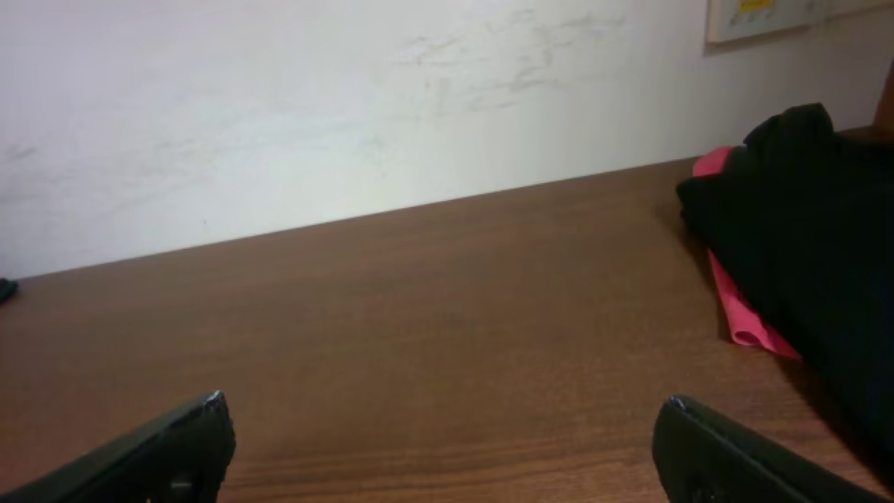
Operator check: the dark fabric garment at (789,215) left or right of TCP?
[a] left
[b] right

[b]

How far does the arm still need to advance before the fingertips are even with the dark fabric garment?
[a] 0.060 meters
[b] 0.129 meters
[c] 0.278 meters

[c]

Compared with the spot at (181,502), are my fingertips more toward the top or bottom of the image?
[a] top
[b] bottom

[a]

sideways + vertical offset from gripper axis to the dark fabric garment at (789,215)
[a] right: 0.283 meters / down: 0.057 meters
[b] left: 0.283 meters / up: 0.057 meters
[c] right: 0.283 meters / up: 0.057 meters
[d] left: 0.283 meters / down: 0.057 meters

[a]

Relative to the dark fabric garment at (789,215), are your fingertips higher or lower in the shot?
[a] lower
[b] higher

[a]

